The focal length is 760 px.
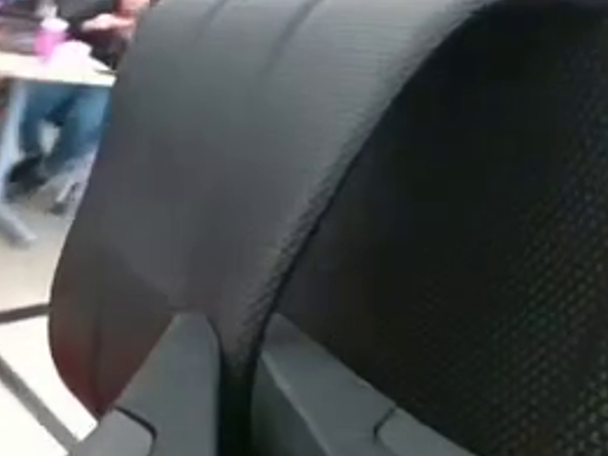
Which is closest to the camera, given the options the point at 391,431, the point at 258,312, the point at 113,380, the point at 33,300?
the point at 391,431

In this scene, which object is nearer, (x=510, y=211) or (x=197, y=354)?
(x=197, y=354)

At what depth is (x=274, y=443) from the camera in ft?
0.269

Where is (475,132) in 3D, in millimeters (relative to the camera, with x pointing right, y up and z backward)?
(31, 18, -149)

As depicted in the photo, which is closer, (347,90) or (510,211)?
(347,90)

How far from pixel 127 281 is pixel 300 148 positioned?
0.044 meters

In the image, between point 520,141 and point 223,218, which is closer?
point 223,218

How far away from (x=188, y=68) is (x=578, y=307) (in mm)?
82

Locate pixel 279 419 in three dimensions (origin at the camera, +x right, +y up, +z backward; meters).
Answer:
(-0.003, -0.020, -0.080)

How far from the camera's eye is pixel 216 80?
0.430ft

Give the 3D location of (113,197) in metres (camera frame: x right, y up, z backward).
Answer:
(-0.037, 0.006, -0.143)

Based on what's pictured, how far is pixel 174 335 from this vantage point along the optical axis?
0.302ft

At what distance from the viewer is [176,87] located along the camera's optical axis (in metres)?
0.140

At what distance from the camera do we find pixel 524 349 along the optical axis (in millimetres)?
147

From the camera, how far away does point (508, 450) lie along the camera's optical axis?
5.67 inches

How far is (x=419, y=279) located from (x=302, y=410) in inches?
3.27

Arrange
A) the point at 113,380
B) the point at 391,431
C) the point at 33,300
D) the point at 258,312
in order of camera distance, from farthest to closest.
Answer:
the point at 33,300, the point at 113,380, the point at 258,312, the point at 391,431

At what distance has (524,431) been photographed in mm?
144

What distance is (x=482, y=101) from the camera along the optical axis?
14.7 centimetres

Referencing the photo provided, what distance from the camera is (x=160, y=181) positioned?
0.132 m

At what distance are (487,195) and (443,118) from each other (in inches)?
0.66

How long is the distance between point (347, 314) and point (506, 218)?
0.115 ft

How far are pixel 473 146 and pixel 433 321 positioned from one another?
3.4 cm
